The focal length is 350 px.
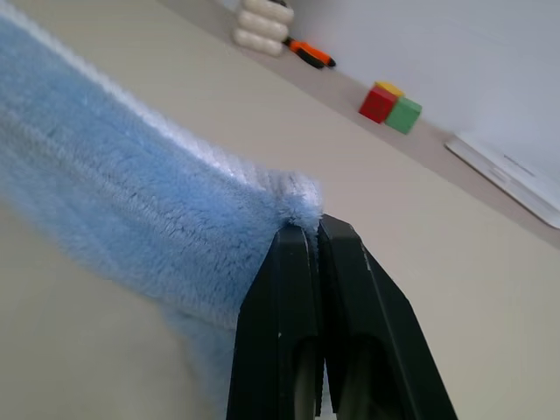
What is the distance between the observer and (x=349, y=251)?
0.073 metres

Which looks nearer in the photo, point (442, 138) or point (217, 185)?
point (217, 185)

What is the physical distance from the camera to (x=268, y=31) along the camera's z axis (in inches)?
22.08

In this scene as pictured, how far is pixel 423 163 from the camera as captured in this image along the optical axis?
1.519 feet

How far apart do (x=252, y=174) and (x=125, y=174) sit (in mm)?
37

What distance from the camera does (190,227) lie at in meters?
0.099

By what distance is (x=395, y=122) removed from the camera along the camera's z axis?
52.4 centimetres

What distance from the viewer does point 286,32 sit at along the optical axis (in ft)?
1.931

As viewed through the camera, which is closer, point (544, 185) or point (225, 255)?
point (225, 255)

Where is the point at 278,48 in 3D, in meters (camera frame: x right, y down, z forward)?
(0.003, -0.276, 0.593)

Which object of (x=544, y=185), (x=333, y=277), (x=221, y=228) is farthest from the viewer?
(x=544, y=185)

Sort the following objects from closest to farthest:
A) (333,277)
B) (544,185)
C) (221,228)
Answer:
(333,277), (221,228), (544,185)

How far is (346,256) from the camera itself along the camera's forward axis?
0.072 meters

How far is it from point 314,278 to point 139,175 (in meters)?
0.060

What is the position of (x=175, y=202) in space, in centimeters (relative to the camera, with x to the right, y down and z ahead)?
(-2.9, -0.2, 10.0)

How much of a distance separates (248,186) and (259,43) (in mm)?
544

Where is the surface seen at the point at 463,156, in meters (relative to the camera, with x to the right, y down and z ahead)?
(0.277, -0.079, 0.513)

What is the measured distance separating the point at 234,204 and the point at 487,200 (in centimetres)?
44.8

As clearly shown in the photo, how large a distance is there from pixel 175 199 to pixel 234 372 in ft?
0.188

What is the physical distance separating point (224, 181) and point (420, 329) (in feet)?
0.203

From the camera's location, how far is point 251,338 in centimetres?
6.0

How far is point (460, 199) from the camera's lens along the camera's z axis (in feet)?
1.353
